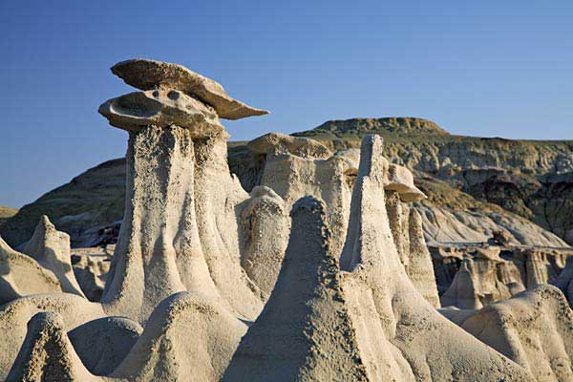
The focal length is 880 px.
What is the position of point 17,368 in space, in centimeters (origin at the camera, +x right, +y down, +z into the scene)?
(-195, 129, 642)

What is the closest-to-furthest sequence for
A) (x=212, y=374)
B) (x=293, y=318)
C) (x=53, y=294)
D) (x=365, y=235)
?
1. (x=293, y=318)
2. (x=212, y=374)
3. (x=53, y=294)
4. (x=365, y=235)

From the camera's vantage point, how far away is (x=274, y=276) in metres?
13.6

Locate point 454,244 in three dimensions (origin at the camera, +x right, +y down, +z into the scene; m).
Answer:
(8.88, 2.81, 46.84)

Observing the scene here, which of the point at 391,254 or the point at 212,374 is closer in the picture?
the point at 212,374

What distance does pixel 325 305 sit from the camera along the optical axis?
19.9 feet

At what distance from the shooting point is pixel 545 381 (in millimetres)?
11477

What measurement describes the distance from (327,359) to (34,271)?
6595 mm

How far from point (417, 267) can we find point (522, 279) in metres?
17.0

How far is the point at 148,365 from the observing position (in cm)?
755

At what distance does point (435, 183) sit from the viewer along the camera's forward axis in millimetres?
68875

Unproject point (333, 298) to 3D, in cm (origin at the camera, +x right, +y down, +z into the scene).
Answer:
(33, 74, 612)

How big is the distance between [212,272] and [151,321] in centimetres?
453

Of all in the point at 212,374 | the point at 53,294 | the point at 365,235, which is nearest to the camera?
the point at 212,374

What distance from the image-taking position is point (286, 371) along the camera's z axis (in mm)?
5836

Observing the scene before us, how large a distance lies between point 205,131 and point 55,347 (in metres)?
6.82

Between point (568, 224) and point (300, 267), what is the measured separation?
236ft

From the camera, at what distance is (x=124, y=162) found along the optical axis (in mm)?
65500

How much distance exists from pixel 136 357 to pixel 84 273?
8.04 meters

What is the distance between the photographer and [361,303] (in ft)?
31.9

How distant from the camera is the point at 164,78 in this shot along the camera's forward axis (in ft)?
42.1

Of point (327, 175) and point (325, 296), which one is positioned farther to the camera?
point (327, 175)

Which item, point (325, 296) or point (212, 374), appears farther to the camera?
point (212, 374)
